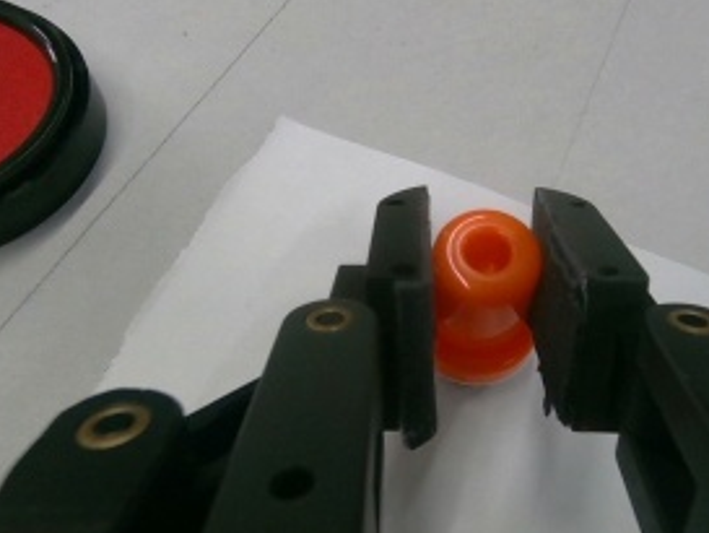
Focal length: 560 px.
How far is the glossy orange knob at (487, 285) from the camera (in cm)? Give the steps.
Real size ≈ 3.1 cm
Endpoints: (484, 211), (492, 380)
Size in the image = √((492 - 484)² + (380 - 211)²) = 169 px
Depth = focal length · real size / size in the image = 560 · 3.1 / 169 = 10.3 cm
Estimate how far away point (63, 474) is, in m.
0.05
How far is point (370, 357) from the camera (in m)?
0.07
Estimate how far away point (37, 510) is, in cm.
4.8
